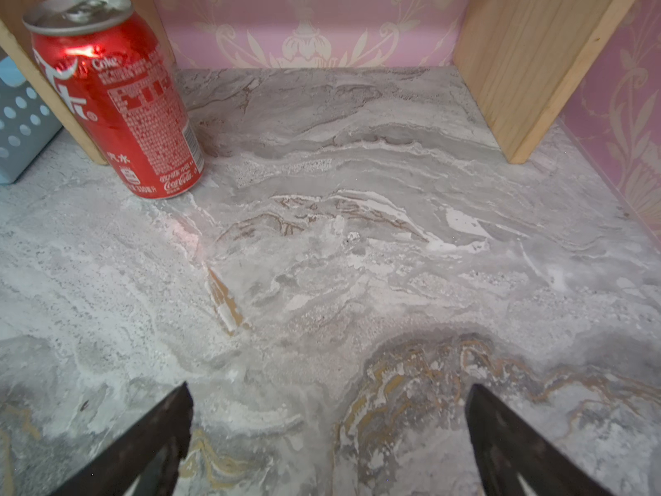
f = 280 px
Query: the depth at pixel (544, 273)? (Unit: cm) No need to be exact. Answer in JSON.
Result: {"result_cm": 20}
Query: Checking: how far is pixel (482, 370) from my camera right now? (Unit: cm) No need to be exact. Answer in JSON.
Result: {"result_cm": 16}
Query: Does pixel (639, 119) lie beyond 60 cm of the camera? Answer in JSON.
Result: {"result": false}
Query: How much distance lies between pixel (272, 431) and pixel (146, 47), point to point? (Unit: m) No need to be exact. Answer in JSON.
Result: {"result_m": 0.22}
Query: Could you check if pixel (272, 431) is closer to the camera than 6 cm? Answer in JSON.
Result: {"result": false}
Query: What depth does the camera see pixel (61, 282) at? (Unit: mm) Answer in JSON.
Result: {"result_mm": 186}
